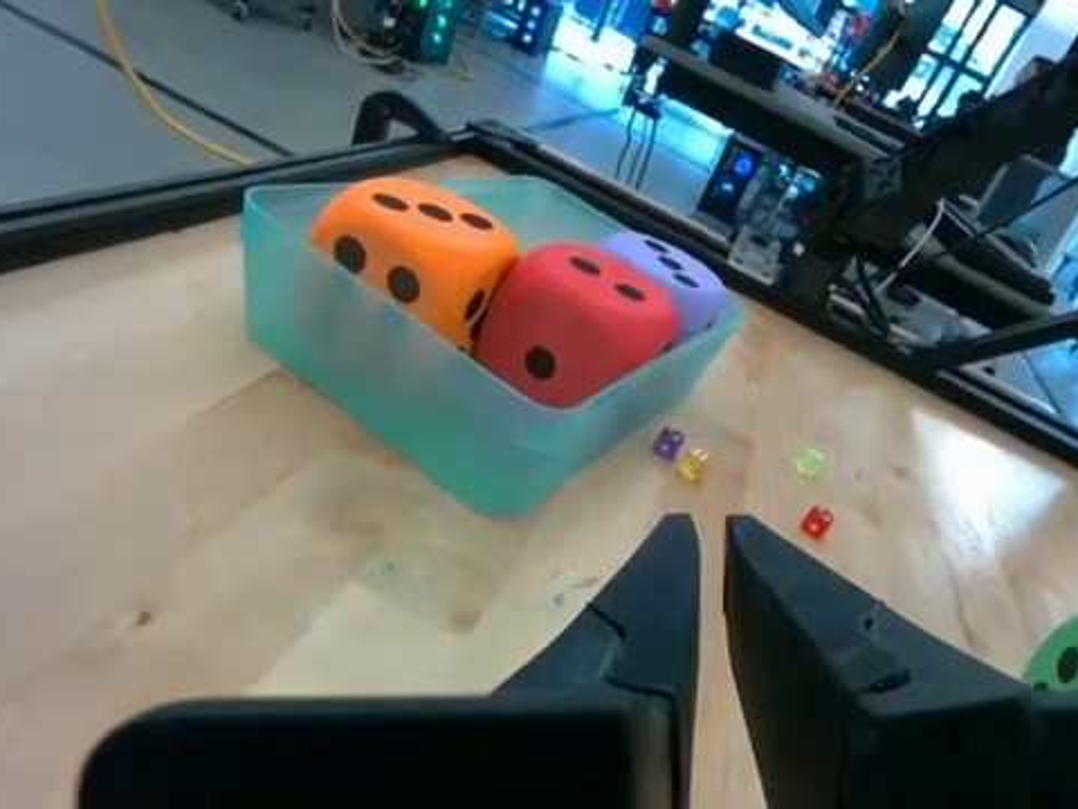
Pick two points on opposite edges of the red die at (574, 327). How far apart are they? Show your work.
Actual span ~ 7.5 cm
Edges: (505, 281), (634, 367)
Span in the image = sqrt((634 - 505)**2 + (367 - 281)**2) = 155 px
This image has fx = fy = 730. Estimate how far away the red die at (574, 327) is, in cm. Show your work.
Depth = focal length * actual span / span in the image = 730 * 7.5 / 155 = 35.3 cm
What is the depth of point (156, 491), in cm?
25.8
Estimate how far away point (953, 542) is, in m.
0.485
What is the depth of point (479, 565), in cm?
29.4
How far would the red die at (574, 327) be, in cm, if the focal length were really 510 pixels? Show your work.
Depth = focal length * actual span / span in the image = 510 * 7.5 / 155 = 24.7 cm
